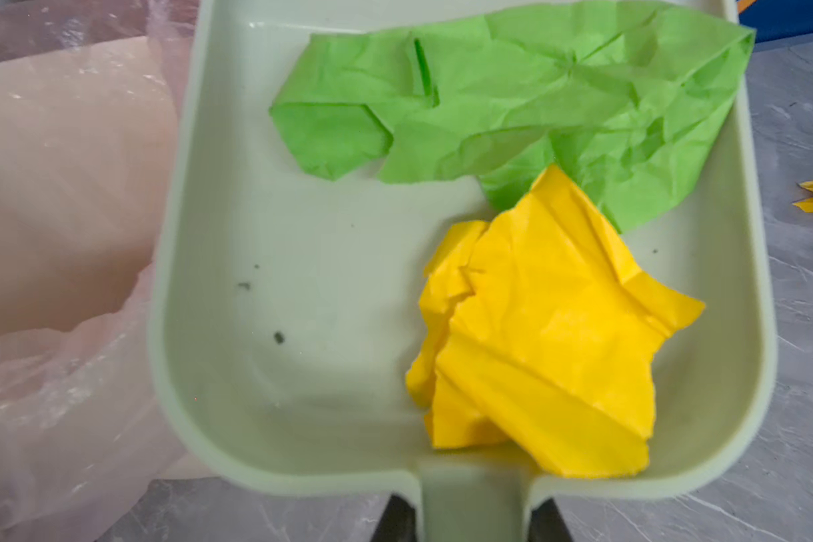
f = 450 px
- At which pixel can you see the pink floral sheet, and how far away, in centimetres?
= pink floral sheet not found
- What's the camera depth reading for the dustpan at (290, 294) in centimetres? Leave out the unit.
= 11.0
